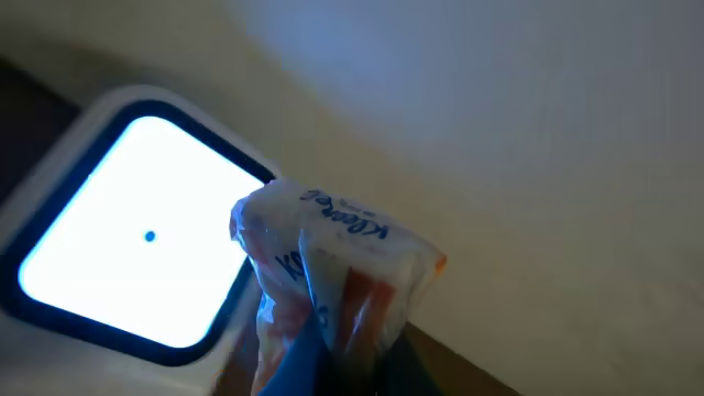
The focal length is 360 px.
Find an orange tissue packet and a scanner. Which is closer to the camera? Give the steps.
Orange tissue packet: pixel (329, 270), depth ≈ 7.6 cm
Scanner: pixel (121, 238), depth ≈ 12.8 cm
Depths: 7.6 < 12.8
Closer to the camera: orange tissue packet
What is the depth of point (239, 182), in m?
0.161
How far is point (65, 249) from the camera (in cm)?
11.7
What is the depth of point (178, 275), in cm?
13.9
